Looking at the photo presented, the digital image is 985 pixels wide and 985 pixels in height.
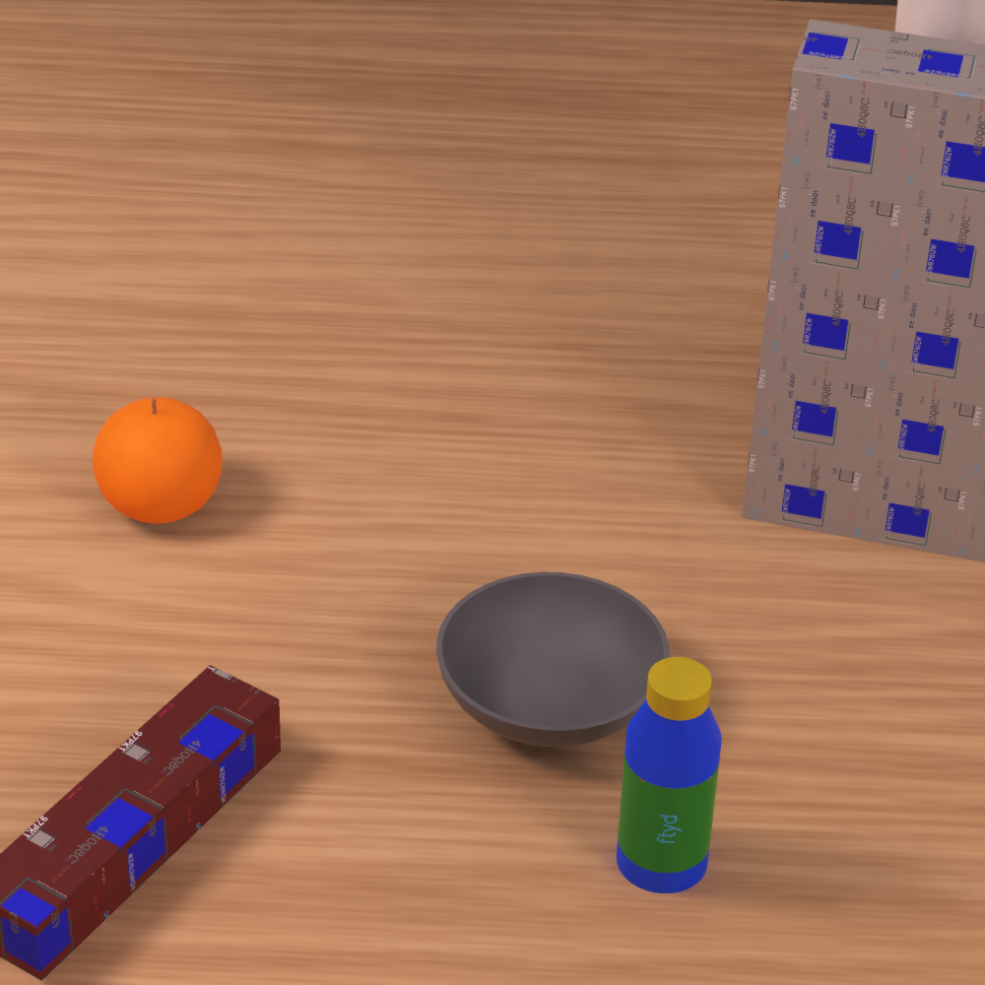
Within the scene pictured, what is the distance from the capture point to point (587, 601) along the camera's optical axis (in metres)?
1.453

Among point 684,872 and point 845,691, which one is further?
point 845,691

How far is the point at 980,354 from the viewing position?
4.721 feet

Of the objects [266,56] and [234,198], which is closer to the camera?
[234,198]

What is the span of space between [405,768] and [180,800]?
0.128 meters

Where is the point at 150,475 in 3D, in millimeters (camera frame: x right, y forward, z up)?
(-190, 1488, 10)

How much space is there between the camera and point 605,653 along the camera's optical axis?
4.741ft

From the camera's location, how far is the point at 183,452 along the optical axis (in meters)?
1.492

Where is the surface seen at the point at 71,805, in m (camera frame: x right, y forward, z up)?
(-0.205, 1.305, -0.152)

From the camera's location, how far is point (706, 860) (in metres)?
1.329

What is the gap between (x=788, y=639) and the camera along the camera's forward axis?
4.825ft

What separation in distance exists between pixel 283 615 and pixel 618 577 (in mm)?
190

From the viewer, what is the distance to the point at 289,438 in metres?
1.596

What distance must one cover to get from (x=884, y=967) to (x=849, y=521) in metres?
0.321

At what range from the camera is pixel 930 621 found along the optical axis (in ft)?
4.875

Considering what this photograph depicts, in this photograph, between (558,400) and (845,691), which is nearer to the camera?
(845,691)

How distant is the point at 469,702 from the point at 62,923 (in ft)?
0.784
